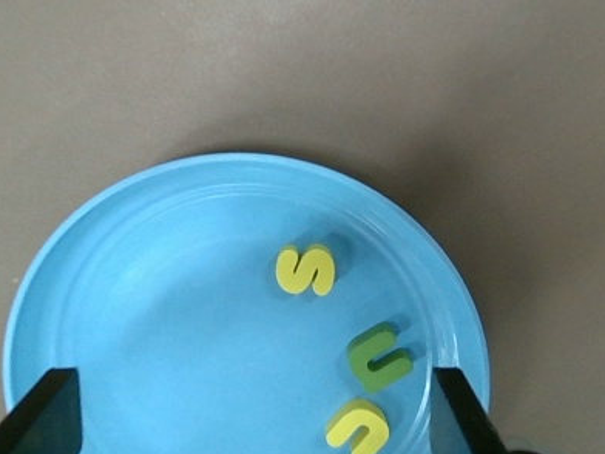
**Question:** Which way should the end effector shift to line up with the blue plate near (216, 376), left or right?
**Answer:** left

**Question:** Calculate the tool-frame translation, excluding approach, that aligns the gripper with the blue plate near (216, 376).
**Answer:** 0.9 in left, then 1.6 in down

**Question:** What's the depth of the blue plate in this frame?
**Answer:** 10.2 in

